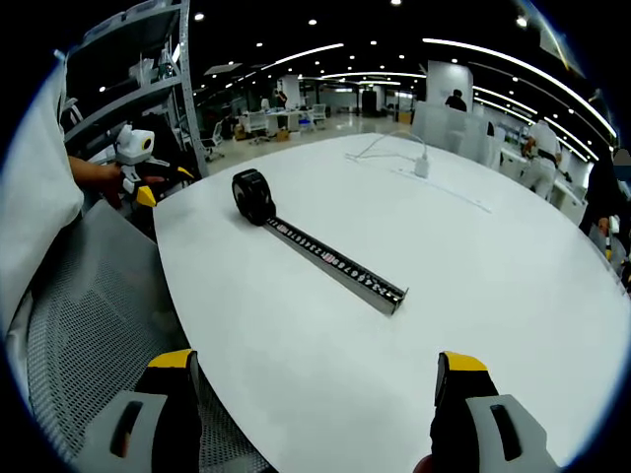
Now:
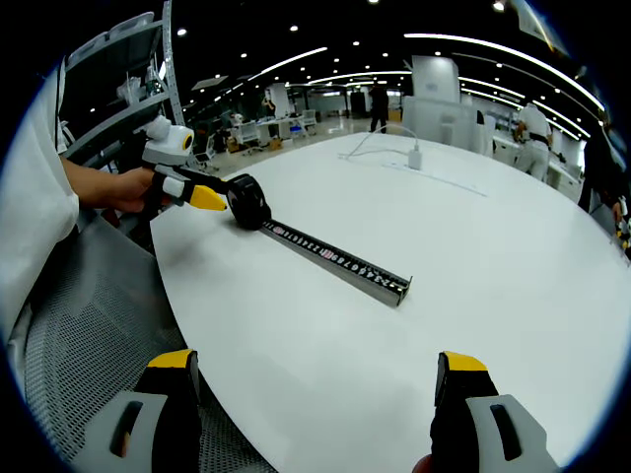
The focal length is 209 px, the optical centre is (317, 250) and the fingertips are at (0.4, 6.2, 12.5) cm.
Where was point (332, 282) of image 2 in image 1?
[331, 286]
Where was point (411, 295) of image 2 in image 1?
[406, 306]
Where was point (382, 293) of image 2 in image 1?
[378, 301]
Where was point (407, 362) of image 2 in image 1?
[397, 369]
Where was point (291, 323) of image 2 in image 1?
[289, 323]
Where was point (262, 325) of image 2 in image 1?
[261, 323]
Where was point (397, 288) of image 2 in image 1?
[393, 297]
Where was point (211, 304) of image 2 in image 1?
[212, 298]
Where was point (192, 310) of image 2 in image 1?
[193, 303]
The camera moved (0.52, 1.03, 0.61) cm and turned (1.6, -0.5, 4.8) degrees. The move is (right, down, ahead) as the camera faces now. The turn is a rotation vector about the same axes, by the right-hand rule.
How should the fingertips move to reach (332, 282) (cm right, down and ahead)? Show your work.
Same point in image 1: (331, 286)
Lens distortion: small
With the camera's turn undone = (331, 286) rotated by (-1.6, 0.5, -4.8) degrees = (336, 291)
Disparity in y = 291 - 282 = 9 px, too small to triangulate
Estimated depth ≈ 21.8 cm
Right of the camera = (x - centre x) * depth / focal length = (332 - 317) * 21.8 / 209 = 1.6 cm
Down from the camera = (y - centre y) * depth / focal length = (282 - 250) * 21.8 / 209 = 3.3 cm
Offset = (right, down, depth) - fingertips = (1.6, 3.3, 21.8) - (0.4, 6.2, 12.5) = (1.2, -2.9, 9.3) cm
Would closing now pinch that exact spot? no
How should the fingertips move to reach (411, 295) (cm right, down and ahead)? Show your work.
Same point in image 1: (406, 306)
Lens distortion: small
With the camera's turn undone = (406, 306) rotated by (-1.6, 0.5, -4.8) degrees = (414, 305)
Disparity in y = 305 - 295 = 10 px
Pixels from centre = 305 - 250 = 55 px
Depth = (focal length * move down - pixels from centre * move ahead) / disparity = (209 * 1.03 - 55 * 0.61) / 10 = (215.27 - 33.55) / 10 = 181.72 / 10 = 18.2 cm
Right of the camera ≈ 8.9 cm
Down from the camera ≈ 4.3 cm
Offset = (right, down, depth) - fingertips = (8.9, 4.3, 18.2) - (0.4, 6.2, 12.5) = (8.5, -1.9, 5.7) cm
Would closing now pinch that exact spot? no
